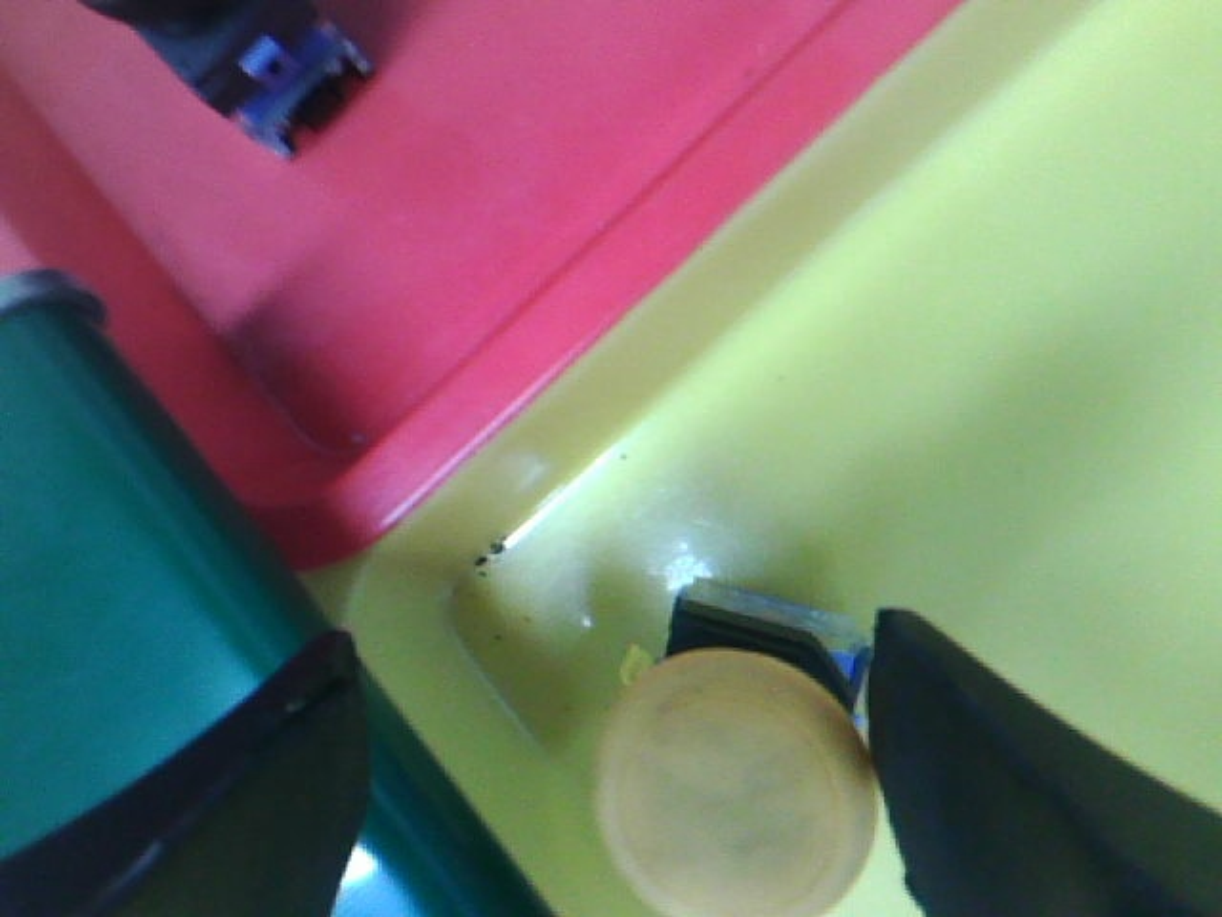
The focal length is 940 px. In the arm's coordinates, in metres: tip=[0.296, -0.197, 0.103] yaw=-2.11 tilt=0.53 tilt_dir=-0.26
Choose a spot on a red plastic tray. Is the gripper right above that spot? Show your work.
Red plastic tray: at (554, 211)
Spot straight below the gripper: (630, 693)
Gap right in the image ≈ -0.026 m
Gap up in the image ≈ 0.094 m
Image right, in the arm's axes = (cos(yaw), sin(yaw)) = (cos(-2.11), sin(-2.11)) = (-0.513, -0.858)
Image up, in the arm's axes = (-sin(yaw), cos(yaw)) = (0.858, -0.513)
Move = gap right * image right + gap up * image up = -0.026 * (-0.513, -0.858) + 0.094 * (0.858, -0.513) = (0.094, -0.026) m
Target = tip + move = (0.296, -0.197) + (0.094, -0.026) = (0.390, -0.223) m
Distance to move = sqrt(0.094^2 + (-0.026)^2) = 0.098 m
Lined up (within 0.02 m)? 0.098 >= 0.02, so no
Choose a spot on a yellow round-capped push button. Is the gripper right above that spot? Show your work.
Yellow round-capped push button: at (737, 780)
Spot straight below the gripper: (630, 693)
Gap right in the image ≈ 0.013 m
Gap up in the image ≈ -0.010 m
Image right, in the arm's axes = (cos(yaw), sin(yaw)) = (cos(-2.11), sin(-2.11)) = (-0.513, -0.858)
Image up, in the arm's axes = (-sin(yaw), cos(yaw)) = (0.858, -0.513)
Move = gap right * image right + gap up * image up = 0.013 * (-0.513, -0.858) + (-0.010) * (0.858, -0.513) = (-0.015, -0.006) m
Target = tip + move = (0.296, -0.197) + (-0.015, -0.006) = (0.281, -0.203) m
Distance to move = sqrt((-0.015)^2 + (-0.006)^2) = 0.016 m
Lined up (within 0.02 m)? 0.016 < 0.02, so yes
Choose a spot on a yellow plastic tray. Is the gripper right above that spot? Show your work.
Yellow plastic tray: at (1012, 363)
Spot straight below the gripper: (630, 693)
Gap right in the image ≈ 0.067 m
Gap up in the image ≈ 0.055 m
Image right, in the arm's axes = (cos(yaw), sin(yaw)) = (cos(-2.11), sin(-2.11)) = (-0.513, -0.858)
Image up, in the arm's axes = (-sin(yaw), cos(yaw)) = (0.858, -0.513)
Move = gap right * image right + gap up * image up = 0.067 * (-0.513, -0.858) + 0.055 * (0.858, -0.513) = (0.013, -0.086) m
Target = tip + move = (0.296, -0.197) + (0.013, -0.086) = (0.309, -0.283) m
Distance to move = sqrt(0.013^2 + (-0.086)^2) = 0.087 m
Lined up (within 0.02 m)? 0.087 >= 0.02, so no
